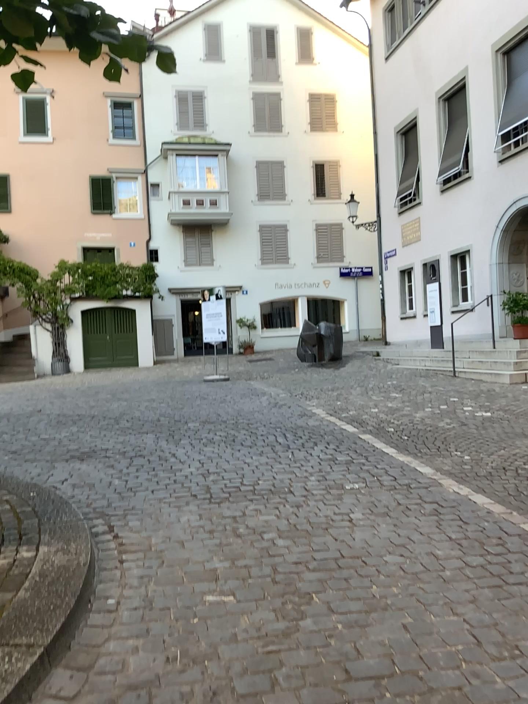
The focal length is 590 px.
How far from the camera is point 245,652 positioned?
2.36 meters

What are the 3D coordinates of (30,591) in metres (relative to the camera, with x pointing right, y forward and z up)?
(-1.05, 2.65, -1.12)

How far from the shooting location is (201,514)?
4016 mm

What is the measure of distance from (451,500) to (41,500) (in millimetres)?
2943

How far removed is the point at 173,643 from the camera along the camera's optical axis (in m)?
2.40

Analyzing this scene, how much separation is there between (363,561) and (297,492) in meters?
1.30

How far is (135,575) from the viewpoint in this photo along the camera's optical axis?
303 cm

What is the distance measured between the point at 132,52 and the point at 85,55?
309mm

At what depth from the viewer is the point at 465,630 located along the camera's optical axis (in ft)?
8.40

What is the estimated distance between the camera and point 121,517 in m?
3.94

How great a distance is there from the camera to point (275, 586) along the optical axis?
2.93 meters

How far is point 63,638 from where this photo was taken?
2.38 metres

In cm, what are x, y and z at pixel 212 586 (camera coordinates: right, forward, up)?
(-26, 292, -121)

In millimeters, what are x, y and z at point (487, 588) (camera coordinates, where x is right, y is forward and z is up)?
(1133, 2959, -1236)

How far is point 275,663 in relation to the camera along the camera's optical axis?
7.52 ft
